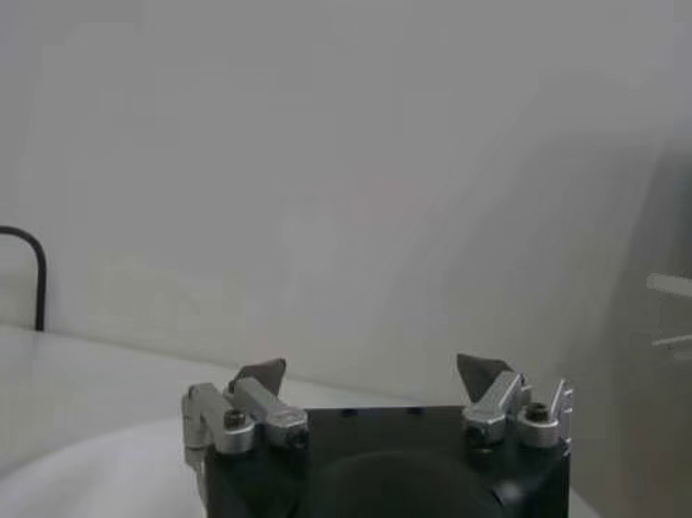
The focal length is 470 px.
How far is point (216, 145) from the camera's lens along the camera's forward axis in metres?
0.469

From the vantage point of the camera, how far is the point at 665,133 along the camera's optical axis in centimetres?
55.8

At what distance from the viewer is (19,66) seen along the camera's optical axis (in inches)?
17.02

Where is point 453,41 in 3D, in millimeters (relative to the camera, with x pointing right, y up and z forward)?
(115, 233, 495)

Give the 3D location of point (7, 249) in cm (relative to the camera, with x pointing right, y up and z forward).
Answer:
(-32.3, 0.9, 45.1)

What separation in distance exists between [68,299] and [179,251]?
0.117 m

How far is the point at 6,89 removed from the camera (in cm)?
43.3

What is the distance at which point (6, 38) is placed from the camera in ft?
1.404

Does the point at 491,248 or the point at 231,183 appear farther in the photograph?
the point at 491,248

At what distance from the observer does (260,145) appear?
476mm

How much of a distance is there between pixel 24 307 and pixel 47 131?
6.74 inches

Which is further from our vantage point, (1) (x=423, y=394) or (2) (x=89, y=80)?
(1) (x=423, y=394)

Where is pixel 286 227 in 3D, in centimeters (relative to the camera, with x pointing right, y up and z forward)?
(-6.2, 3.3, 49.2)

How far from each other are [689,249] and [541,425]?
590 mm

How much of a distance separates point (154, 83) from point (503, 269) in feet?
1.383

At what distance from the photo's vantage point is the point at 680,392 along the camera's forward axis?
2.009 ft

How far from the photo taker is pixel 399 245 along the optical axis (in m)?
0.516

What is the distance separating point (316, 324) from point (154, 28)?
0.332 metres

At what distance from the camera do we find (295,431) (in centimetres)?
14.4

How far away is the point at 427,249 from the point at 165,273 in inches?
11.04
